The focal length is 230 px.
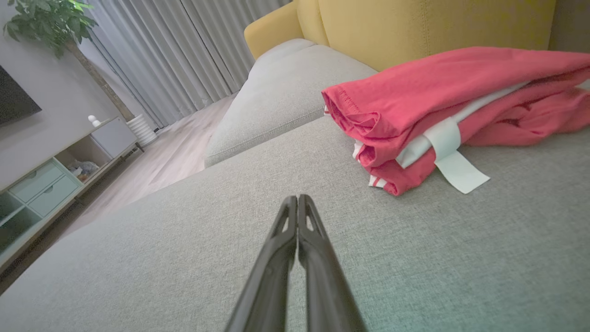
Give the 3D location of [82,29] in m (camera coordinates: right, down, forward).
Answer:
(-2.284, -1.658, 2.291)

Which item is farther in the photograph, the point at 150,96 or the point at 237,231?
the point at 150,96

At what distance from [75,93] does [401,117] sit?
11.802ft

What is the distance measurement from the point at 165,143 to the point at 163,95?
125.4 cm

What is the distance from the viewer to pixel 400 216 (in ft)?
0.56

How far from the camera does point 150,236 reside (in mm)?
293

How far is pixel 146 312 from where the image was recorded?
0.20 meters

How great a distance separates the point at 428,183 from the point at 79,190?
2599mm

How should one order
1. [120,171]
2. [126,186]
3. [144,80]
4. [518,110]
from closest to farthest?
[518,110], [126,186], [120,171], [144,80]

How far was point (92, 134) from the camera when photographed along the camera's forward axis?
2.17 metres

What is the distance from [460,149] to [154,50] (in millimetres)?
4014

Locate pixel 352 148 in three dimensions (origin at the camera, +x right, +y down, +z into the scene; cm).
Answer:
(6.6, -4.1, 26.1)

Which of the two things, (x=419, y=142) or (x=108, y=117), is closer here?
(x=419, y=142)

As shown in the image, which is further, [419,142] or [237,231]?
[237,231]

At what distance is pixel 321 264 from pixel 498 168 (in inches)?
7.27

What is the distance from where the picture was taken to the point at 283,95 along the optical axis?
0.65 m

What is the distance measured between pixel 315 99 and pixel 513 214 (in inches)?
19.34

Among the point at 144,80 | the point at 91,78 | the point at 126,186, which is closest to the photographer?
the point at 126,186

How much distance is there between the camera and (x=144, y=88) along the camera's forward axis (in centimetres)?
334.1

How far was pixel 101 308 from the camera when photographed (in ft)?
0.74

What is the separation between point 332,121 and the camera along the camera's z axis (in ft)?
1.18

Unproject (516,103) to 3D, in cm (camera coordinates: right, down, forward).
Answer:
(17.1, -6.3, 16.8)

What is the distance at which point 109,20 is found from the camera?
2844mm
